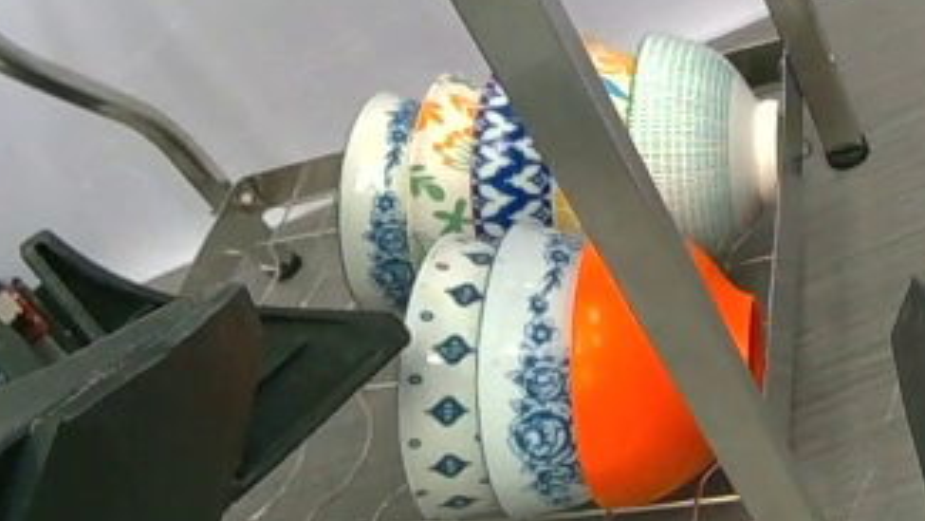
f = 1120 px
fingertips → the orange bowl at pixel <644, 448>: 24.9 centimetres
